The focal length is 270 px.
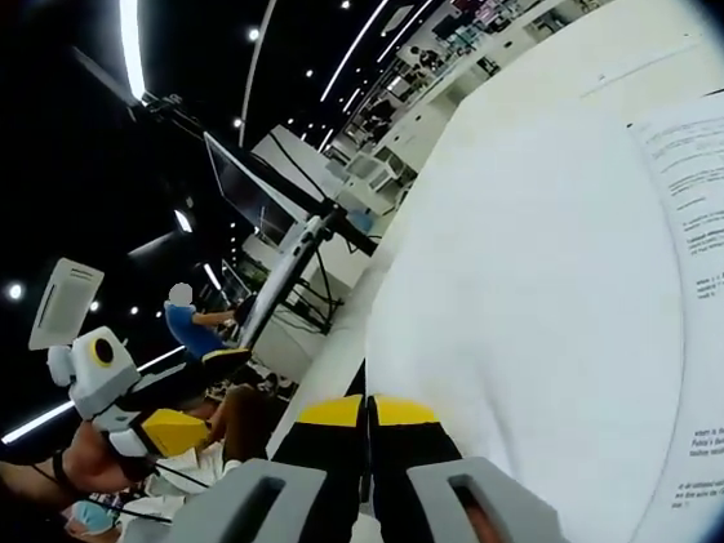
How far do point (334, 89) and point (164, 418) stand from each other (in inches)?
232.29

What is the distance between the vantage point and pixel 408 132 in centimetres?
238.9

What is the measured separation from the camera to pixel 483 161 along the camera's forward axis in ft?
1.176

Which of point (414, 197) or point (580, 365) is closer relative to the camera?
point (580, 365)

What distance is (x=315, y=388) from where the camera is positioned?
36.3 centimetres

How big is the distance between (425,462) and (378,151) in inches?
127.57

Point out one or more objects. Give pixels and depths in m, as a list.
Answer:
- sheet [532, 286]: 0.157 m

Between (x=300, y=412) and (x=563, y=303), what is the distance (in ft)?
1.200

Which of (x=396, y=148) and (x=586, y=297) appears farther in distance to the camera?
(x=396, y=148)

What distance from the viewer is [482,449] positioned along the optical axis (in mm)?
112

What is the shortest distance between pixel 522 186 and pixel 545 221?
0.075 metres

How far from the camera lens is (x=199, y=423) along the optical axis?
11.4 centimetres

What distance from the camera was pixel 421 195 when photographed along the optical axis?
1.694ft

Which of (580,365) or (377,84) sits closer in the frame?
(580,365)

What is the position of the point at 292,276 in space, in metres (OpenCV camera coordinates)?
(-0.107, 0.008, 0.411)

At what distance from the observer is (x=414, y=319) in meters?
0.269

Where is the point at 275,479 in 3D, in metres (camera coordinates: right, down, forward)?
(-0.021, 0.050, 0.050)

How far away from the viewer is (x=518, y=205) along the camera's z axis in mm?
225
